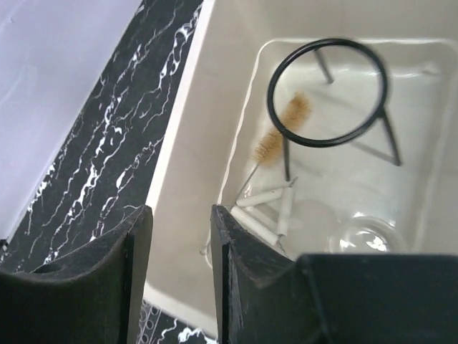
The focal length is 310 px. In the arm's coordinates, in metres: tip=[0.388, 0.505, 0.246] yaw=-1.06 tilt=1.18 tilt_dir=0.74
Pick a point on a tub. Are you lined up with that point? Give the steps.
Tub: pixel (430, 196)
Where the gripper would land if lowered straight down: (283, 234)
Error right in the image ≈ 0.131 m
Error up in the image ≈ 0.025 m
Image right, in the arm's axes = (cos(yaw), sin(yaw)) = (cos(-1.06), sin(-1.06)) = (0.489, -0.872)
Image up, in the arm's axes = (-sin(yaw), cos(yaw)) = (0.872, 0.489)
Move = error right × image right + error up × image up = 0.131 × (0.489, -0.872) + 0.025 × (0.872, 0.489) = (0.086, -0.102) m
Goal = tip + move = (0.388, 0.505) + (0.086, -0.102) = (0.474, 0.403) m
Distance to move = √(0.086² + (-0.102)²) = 0.133 m
Lined up (within 0.02 m)? 0.133 ≥ 0.02, so no
